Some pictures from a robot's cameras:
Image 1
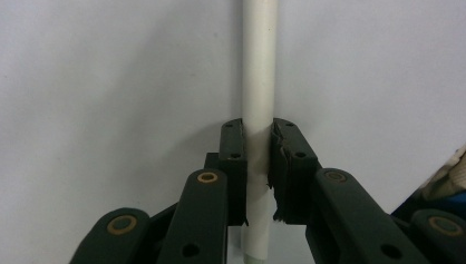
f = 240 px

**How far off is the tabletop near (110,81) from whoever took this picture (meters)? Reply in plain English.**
Roughly 0.108m.

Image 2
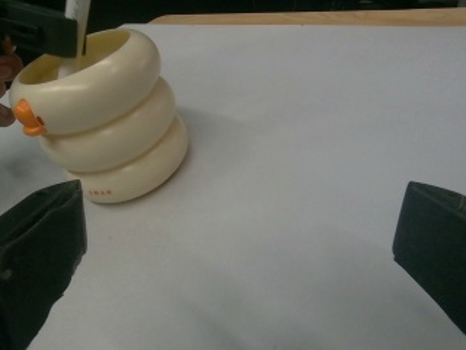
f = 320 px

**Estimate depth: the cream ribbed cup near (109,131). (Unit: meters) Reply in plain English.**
Depth: 0.189m.

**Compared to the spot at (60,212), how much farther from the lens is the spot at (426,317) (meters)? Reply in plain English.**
0.073m behind.

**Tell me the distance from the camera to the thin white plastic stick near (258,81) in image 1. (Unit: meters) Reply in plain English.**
I'd estimate 0.085m.

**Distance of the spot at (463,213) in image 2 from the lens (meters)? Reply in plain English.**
0.071m.

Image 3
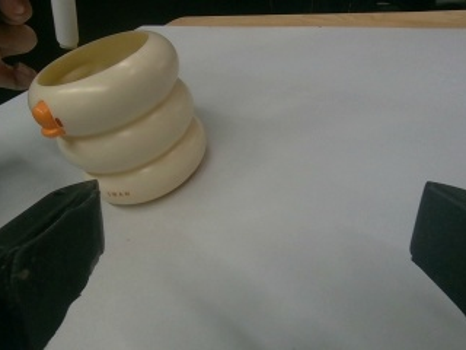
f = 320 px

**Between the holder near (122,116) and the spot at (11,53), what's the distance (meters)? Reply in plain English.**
Estimated: 0.126m.

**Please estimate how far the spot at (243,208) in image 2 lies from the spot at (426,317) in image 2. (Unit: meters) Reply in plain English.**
Close to 0.108m.

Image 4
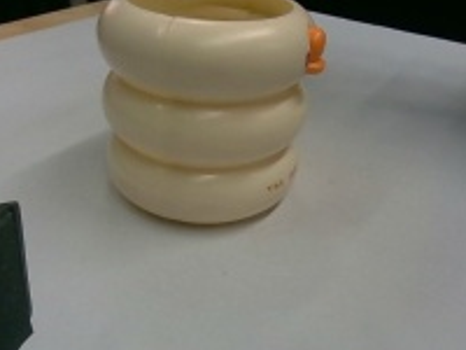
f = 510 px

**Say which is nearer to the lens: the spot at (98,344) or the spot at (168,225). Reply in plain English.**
That would be the spot at (98,344).

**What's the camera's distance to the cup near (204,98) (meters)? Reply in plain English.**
Estimated at 0.216m.

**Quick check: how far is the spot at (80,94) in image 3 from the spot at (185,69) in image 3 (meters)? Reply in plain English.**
About 0.260m, straight-line.

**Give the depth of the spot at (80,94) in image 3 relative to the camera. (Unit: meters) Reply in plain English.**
That's 0.173m.

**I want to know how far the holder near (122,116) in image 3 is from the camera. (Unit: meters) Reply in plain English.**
Around 0.185m.

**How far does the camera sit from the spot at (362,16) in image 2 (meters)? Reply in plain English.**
Around 0.436m.

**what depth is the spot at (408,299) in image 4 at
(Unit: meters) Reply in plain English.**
Its depth is about 0.223m.

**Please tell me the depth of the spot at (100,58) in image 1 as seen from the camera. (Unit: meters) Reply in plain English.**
Roughly 0.105m.

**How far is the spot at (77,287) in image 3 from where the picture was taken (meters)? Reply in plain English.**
I'd say 0.075m.

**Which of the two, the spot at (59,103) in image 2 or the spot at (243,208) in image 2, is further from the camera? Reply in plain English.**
It's the spot at (243,208) in image 2.

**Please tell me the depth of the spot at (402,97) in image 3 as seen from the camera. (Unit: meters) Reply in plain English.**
Estimated at 0.258m.

